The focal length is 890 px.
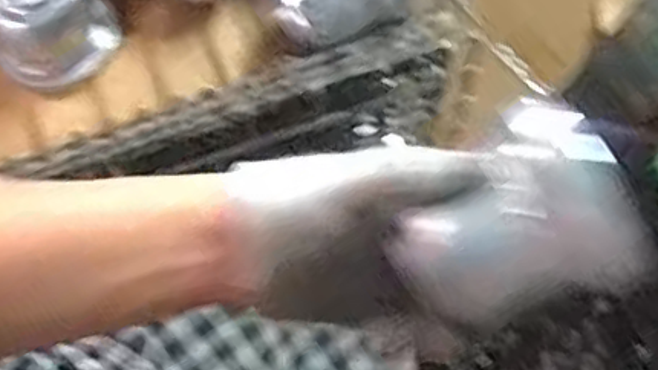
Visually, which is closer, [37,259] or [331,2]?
[37,259]

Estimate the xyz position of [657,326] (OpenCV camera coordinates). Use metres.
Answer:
(0.414, 0.179, 1.112)

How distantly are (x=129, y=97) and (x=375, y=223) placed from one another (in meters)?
0.38

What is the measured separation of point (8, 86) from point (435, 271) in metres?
0.44

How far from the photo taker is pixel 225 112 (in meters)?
0.64

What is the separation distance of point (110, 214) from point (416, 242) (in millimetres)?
136

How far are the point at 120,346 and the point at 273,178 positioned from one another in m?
0.21

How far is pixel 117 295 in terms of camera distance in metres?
0.40

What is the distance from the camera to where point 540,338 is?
1.07 metres

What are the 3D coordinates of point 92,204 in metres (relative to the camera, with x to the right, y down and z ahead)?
(-0.106, 0.009, 0.401)

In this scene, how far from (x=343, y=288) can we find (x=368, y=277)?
13 millimetres

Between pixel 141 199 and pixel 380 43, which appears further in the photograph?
pixel 380 43

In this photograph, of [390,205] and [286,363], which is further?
[286,363]

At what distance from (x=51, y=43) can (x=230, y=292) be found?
1.193 ft

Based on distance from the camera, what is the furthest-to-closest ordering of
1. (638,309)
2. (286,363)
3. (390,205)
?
(638,309), (286,363), (390,205)

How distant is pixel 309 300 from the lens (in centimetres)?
39.9

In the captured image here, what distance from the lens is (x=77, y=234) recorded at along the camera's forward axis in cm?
39.2

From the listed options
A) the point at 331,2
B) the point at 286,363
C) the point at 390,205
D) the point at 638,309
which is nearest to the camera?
the point at 390,205

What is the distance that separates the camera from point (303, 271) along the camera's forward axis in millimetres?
393

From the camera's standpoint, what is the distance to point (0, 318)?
0.40 meters

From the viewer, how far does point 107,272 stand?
39.5 centimetres

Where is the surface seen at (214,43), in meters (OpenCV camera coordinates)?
(-0.090, -0.111, 0.713)

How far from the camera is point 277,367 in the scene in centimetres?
57.9
